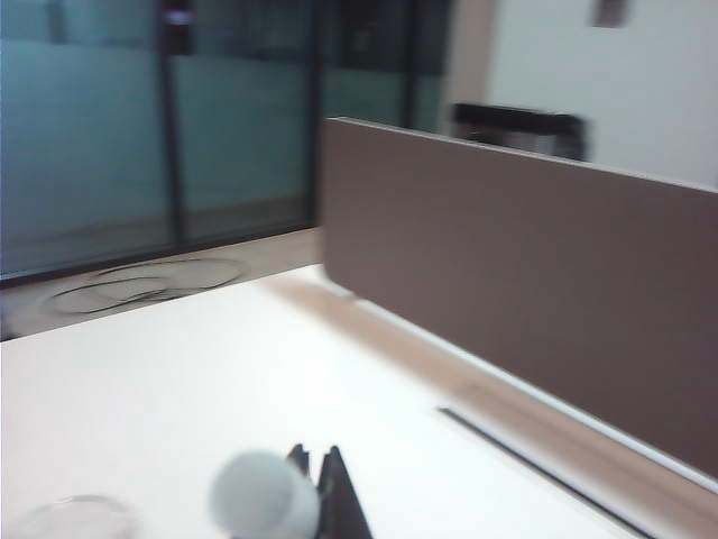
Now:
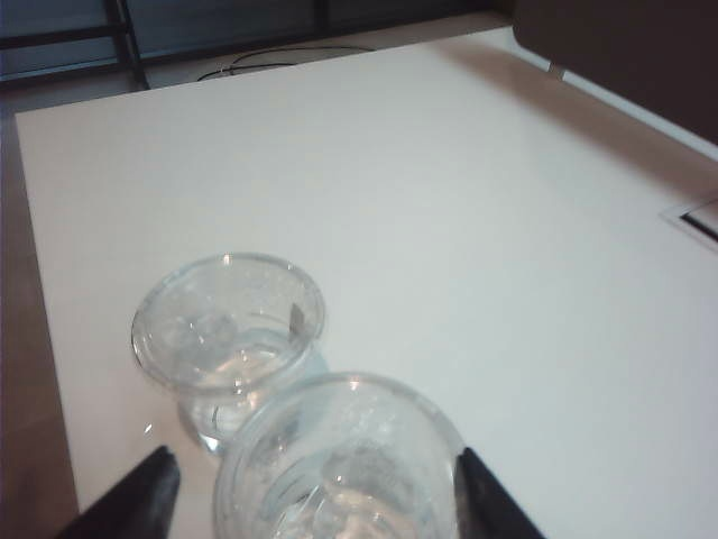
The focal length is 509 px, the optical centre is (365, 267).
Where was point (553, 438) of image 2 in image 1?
out of view
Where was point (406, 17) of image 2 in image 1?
[261, 232]
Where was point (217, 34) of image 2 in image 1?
[74, 255]
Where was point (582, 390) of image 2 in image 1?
out of view
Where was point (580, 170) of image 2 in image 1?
[365, 380]
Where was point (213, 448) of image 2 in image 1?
out of view
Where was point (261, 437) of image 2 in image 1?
out of view
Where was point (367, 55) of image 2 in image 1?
[204, 294]
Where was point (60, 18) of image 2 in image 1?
out of view
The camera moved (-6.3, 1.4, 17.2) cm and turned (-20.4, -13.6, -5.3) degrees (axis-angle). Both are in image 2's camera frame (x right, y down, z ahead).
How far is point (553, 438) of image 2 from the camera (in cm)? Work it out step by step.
Same point in image 1: out of view, so can't triangulate
Estimated depth: about 33.6 cm
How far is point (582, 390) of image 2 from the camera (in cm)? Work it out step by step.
Same point in image 1: out of view, so can't triangulate
Estimated depth: about 36.4 cm
